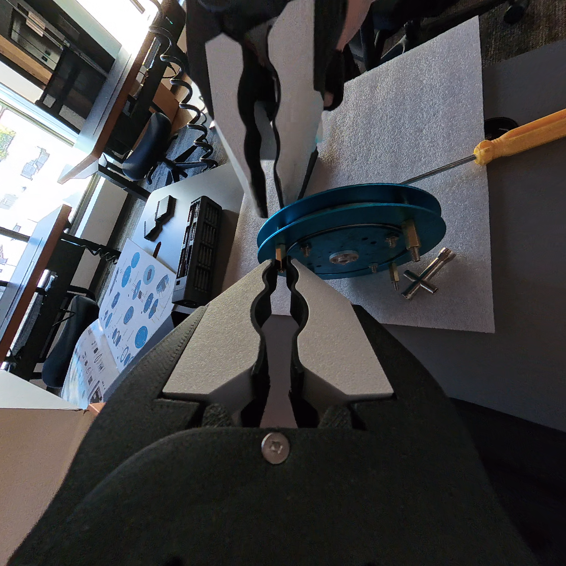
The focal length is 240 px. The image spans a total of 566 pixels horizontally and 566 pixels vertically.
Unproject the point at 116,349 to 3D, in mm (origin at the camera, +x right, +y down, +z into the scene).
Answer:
(-322, 129, 459)

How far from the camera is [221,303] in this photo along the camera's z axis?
98 millimetres

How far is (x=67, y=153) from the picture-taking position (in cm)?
271.1

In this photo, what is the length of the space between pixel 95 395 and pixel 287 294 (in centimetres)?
42.5

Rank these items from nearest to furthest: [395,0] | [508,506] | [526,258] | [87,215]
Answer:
[508,506], [526,258], [395,0], [87,215]

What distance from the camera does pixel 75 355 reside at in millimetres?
551

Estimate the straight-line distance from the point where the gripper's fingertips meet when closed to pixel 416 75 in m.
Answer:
0.264

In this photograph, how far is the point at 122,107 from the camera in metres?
1.115

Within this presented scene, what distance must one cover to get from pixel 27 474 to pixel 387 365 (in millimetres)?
397

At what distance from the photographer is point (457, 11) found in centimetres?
94.3

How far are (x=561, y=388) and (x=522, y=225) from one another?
0.339 ft

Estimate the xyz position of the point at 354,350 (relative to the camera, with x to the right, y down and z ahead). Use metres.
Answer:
(0.023, 0.022, 0.077)

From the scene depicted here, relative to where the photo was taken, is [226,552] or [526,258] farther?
[526,258]

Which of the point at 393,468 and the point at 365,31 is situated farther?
the point at 365,31

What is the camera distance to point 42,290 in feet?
4.890

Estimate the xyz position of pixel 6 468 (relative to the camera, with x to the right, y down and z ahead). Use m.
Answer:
(-0.286, 0.192, 0.245)

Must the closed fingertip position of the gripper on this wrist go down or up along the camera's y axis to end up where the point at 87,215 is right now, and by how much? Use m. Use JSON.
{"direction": "up", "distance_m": 0.753}

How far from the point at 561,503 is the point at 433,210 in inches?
5.88

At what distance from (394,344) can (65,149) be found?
12.898 feet

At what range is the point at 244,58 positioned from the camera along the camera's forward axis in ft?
0.429

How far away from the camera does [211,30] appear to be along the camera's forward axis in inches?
5.29

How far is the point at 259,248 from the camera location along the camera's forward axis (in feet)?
0.476

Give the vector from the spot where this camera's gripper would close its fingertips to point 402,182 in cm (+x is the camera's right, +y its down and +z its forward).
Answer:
(11.1, -7.8, 6.6)

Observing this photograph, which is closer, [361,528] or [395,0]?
[361,528]

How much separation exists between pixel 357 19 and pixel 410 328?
0.213 m

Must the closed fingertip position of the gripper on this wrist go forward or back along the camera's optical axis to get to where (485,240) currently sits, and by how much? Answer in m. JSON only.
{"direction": "forward", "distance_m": 0.019}

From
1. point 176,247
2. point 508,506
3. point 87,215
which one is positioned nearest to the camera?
point 508,506
